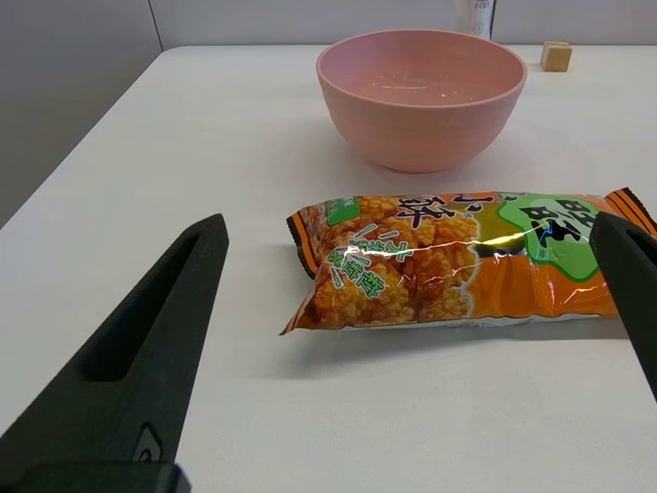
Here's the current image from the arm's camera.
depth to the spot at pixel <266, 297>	10.9 in
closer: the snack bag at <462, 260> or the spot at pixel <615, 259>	the spot at pixel <615, 259>
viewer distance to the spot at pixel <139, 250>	12.5 in
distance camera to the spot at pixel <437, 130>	11.7 in
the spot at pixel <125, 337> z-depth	3.3 in
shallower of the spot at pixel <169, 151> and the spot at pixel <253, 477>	the spot at pixel <253, 477>
